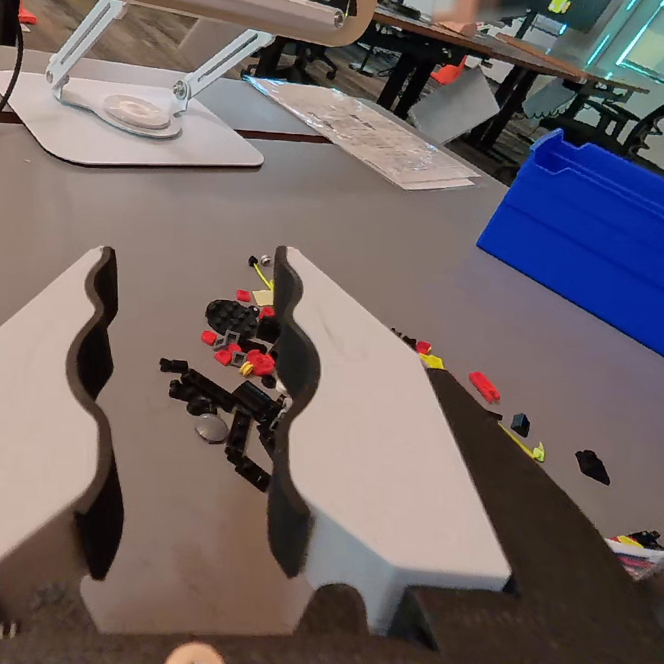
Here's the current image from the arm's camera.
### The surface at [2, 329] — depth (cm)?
Depth: 9.0 centimetres.

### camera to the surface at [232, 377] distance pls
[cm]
That's 28.5 centimetres.

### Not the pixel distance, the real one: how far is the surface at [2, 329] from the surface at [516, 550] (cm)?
roughly 8.7 centimetres

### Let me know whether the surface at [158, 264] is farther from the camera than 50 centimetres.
no

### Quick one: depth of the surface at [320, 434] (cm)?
The surface at [320, 434] sits about 8.3 centimetres away.

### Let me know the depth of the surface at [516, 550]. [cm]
Maybe 7.4 centimetres.

